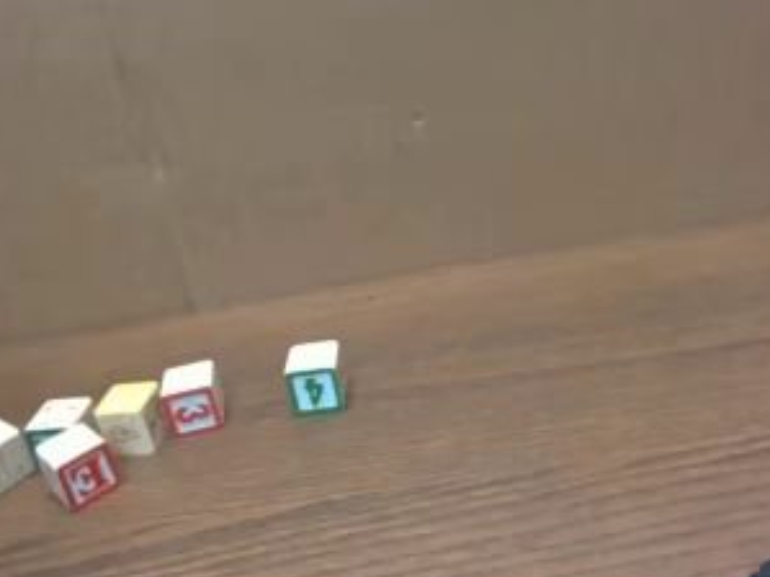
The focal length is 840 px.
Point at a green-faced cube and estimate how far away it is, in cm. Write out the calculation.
Pixel: (315, 390)
Edge pixels: (310, 343), (318, 412)
Size in the image = √((318 − 310)² + (412 − 343)²) = 69 px
Actual size ≈ 4.0 cm
Distance from the camera = focal length × actual size / size in the image = 840 × 4.0 / 69 = 48.7 cm
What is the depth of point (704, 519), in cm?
35.1
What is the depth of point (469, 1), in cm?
55.3
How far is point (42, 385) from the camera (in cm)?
59.2
